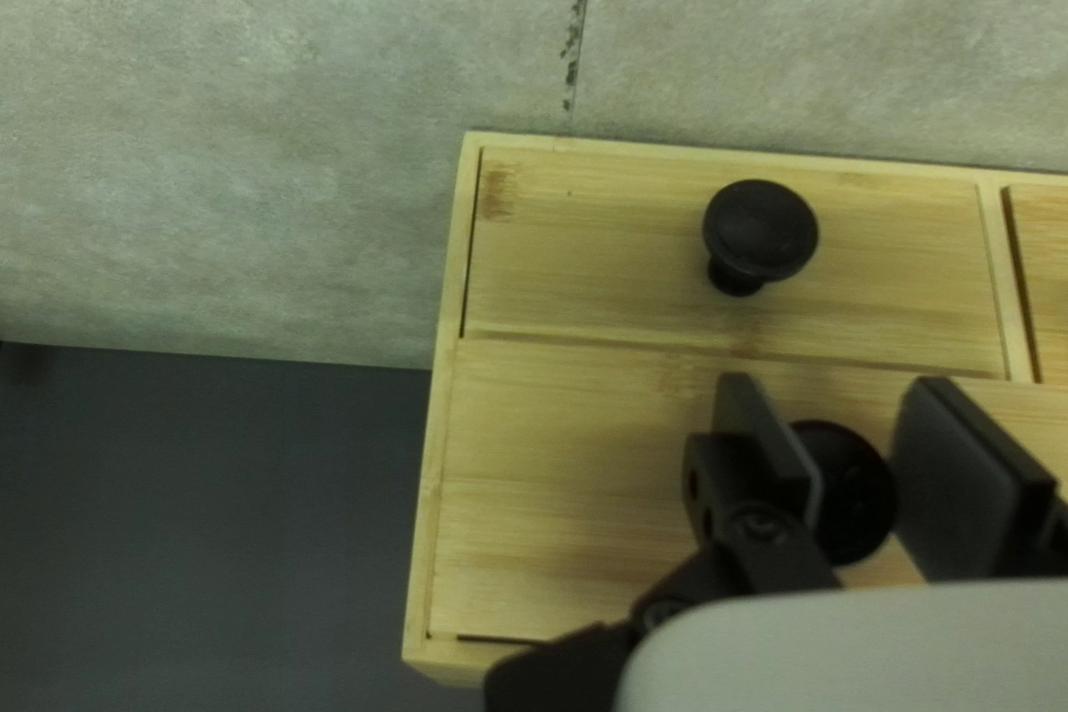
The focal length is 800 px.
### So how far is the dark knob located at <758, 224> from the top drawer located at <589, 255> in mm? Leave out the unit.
48

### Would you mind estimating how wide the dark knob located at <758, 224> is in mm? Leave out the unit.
29

